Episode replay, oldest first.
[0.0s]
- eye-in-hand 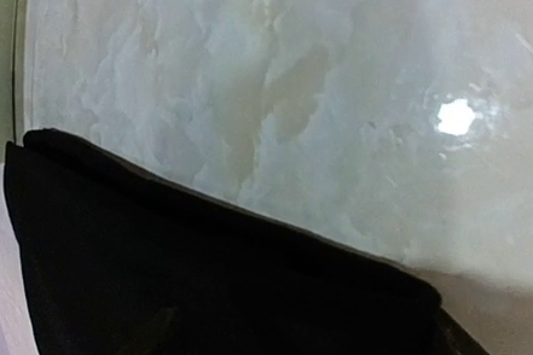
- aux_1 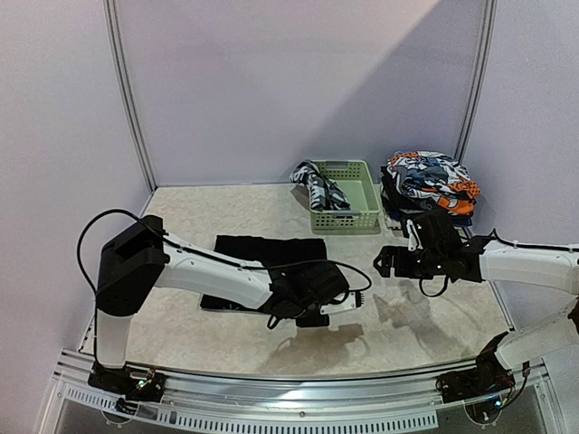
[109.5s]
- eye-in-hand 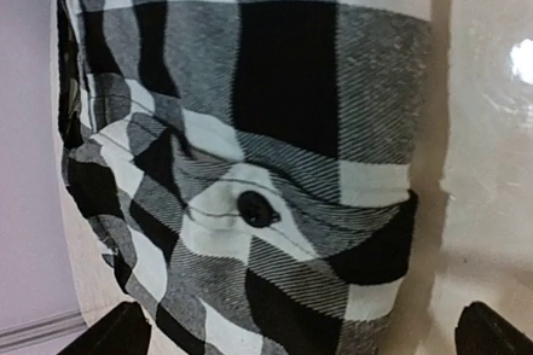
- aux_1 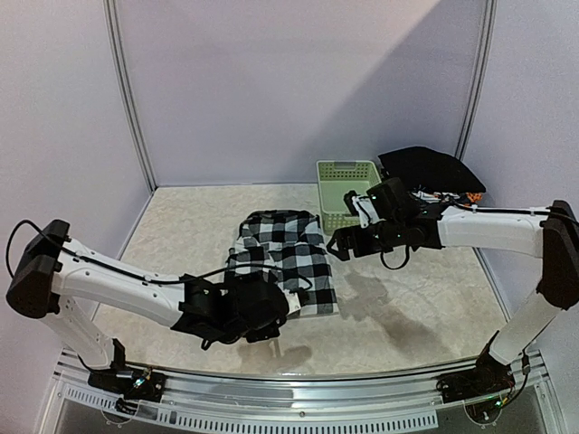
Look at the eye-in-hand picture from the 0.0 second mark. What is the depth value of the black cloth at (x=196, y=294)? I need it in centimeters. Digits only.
12.3
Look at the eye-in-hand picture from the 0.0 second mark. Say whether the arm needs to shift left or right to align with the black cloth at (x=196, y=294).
left
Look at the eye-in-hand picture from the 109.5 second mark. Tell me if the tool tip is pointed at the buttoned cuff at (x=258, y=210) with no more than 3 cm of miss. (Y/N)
Y.
